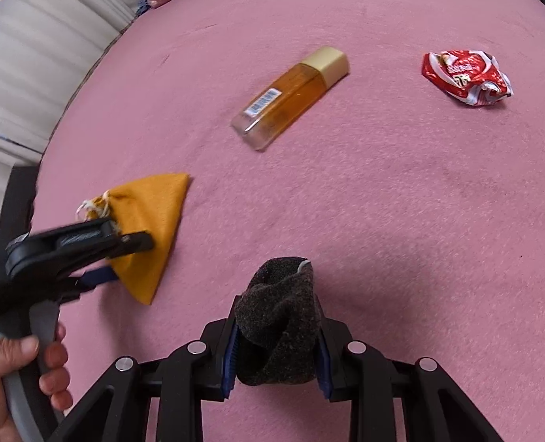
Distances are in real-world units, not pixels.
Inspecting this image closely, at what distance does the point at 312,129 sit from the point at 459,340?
18.3cm

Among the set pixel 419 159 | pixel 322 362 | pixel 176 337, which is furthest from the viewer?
pixel 176 337

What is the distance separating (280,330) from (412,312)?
3.68 inches

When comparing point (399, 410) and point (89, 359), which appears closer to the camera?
point (399, 410)

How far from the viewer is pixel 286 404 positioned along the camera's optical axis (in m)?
0.13

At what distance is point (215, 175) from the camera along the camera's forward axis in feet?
0.67

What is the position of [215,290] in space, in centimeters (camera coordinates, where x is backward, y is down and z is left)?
(-17.3, 5.2, 4.3)

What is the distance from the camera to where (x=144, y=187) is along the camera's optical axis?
0.20 m

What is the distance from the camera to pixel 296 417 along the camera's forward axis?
0.408ft

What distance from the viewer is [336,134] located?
0.562 ft

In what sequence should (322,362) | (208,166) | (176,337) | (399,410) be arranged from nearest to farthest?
(322,362) < (399,410) < (176,337) < (208,166)

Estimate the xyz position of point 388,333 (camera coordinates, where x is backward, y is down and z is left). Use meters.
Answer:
(-0.122, 0.067, -0.070)

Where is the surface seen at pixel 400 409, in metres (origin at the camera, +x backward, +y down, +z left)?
(-0.101, 0.116, -0.081)

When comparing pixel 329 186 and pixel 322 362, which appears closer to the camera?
pixel 322 362

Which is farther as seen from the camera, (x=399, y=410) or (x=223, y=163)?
(x=223, y=163)

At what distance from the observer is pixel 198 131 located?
0.23 metres

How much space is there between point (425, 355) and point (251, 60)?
12.64 inches

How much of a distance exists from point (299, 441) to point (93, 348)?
276 millimetres

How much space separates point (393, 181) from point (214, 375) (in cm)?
14.9

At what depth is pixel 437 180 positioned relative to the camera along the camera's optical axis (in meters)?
0.13

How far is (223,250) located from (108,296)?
0.17 meters

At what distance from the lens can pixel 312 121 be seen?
0.18 meters

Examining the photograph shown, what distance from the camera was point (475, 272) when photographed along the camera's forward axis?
109mm
